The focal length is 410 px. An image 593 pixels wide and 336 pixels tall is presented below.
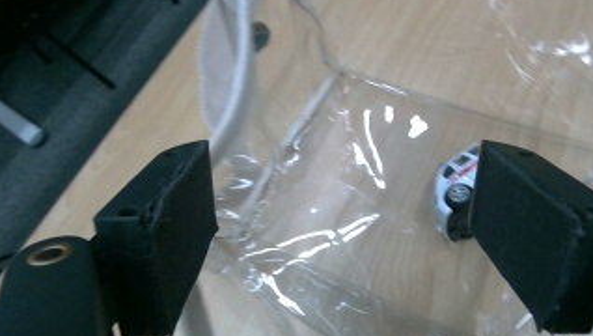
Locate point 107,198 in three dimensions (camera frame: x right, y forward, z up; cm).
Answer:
(-17.7, 38.9, -2.9)

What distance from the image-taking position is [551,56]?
307 millimetres

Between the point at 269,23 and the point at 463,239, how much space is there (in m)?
0.288

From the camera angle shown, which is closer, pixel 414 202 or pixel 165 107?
pixel 414 202

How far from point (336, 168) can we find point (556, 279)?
0.249m

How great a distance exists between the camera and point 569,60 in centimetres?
30.1

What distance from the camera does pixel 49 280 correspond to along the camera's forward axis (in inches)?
2.53

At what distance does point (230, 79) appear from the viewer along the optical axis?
19.8cm

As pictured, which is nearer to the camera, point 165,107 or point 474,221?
point 474,221

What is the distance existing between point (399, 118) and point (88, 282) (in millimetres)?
291

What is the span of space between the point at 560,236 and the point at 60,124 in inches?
68.93

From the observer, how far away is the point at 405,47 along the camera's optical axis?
1.162 ft

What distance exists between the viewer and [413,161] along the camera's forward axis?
0.304 m

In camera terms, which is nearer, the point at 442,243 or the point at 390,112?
the point at 442,243

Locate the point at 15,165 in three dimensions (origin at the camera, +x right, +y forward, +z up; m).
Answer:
(-1.020, 1.532, 0.009)

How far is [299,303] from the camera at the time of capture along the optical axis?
0.283 m

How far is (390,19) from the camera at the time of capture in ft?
1.226

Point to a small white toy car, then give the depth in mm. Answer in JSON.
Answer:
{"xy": [457, 187], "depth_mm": 240}
